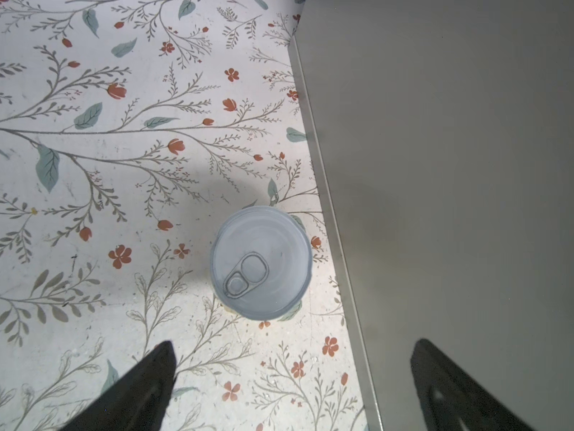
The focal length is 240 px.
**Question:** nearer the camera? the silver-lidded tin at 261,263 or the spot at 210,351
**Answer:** The silver-lidded tin at 261,263.

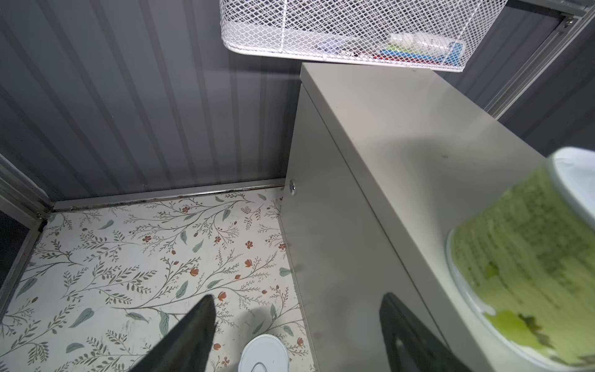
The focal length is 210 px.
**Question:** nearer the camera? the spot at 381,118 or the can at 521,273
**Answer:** The can at 521,273.

